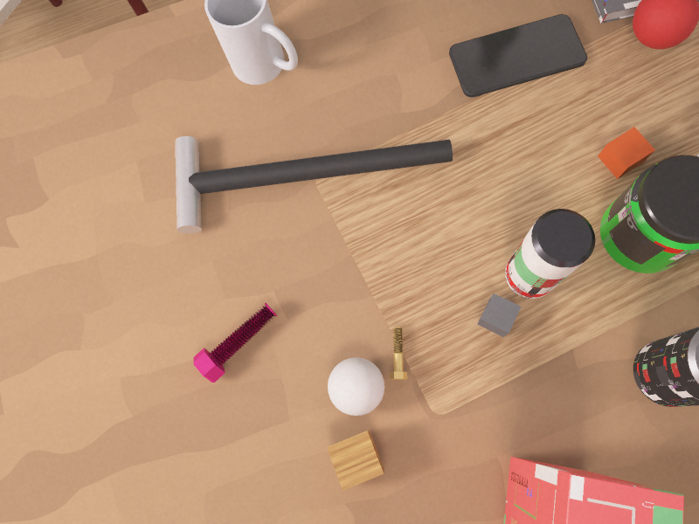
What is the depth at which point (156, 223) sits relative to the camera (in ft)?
2.201

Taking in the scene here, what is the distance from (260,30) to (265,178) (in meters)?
0.160

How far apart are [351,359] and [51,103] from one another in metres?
0.504

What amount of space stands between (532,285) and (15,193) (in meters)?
0.605

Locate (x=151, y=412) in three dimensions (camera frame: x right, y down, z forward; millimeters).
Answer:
(-210, 160, 612)

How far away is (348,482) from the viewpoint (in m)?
0.539

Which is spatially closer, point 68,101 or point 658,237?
point 658,237

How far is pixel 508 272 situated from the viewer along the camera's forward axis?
60.1cm

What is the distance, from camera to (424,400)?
594mm

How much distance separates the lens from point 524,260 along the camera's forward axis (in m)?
0.531

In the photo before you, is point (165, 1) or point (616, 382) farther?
point (165, 1)

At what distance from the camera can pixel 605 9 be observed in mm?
679

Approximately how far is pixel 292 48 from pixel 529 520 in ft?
1.699

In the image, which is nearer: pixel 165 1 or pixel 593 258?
pixel 593 258

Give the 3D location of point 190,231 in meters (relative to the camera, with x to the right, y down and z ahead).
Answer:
(-0.180, -0.034, 0.656)

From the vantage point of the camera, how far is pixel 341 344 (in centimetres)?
61.6

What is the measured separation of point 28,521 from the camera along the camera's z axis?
0.592 metres
